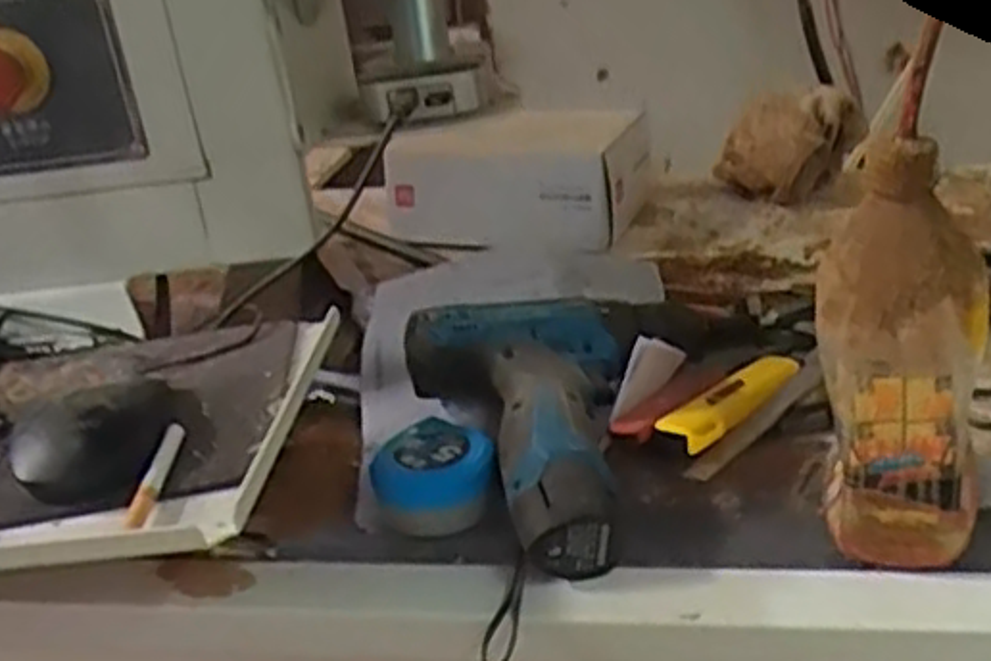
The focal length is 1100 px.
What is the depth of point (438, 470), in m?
0.567
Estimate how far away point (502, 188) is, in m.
0.884
